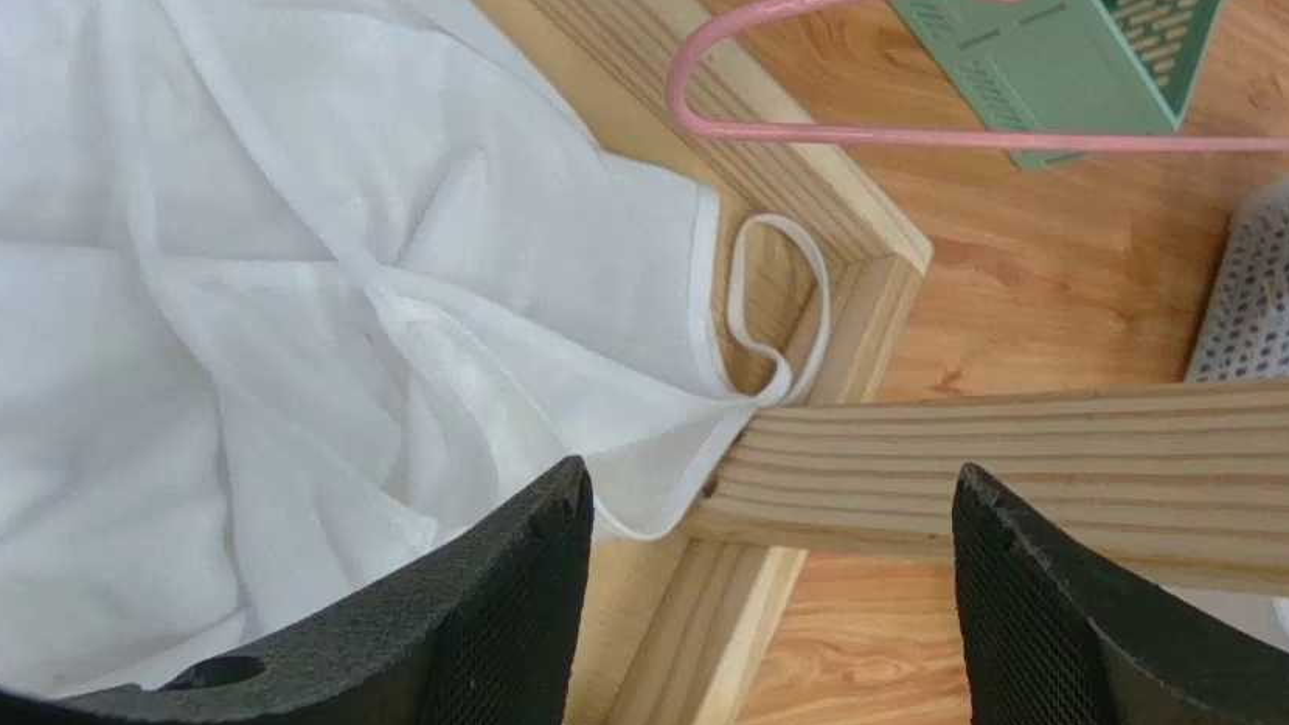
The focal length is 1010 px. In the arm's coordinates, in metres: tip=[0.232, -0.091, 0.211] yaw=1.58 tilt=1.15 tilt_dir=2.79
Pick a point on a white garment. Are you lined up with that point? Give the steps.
White garment: pixel (233, 278)
Spot straight below the gripper: (414, 491)
Offset right in the image ≈ -0.046 m
Offset up in the image ≈ 0.053 m
Image right, in the arm's axes = (cos(yaw), sin(yaw)) = (cos(1.58), sin(1.58)) = (-0.009, 1.000)
Image up, in the arm's axes = (-sin(yaw), cos(yaw)) = (-1.000, -0.009)
Move = offset right · image right + offset up · image up = -0.046 · (-0.009, 1.000) + 0.053 · (-1.000, -0.009) = (-0.053, -0.046) m
Goal = tip + move = (0.232, -0.091) + (-0.053, -0.046) = (0.179, -0.137) m
Length of the move = √((-0.053)² + (-0.046)²) = 0.070 m
Lined up (within 0.02 m)? 0.070 ≥ 0.02, so no
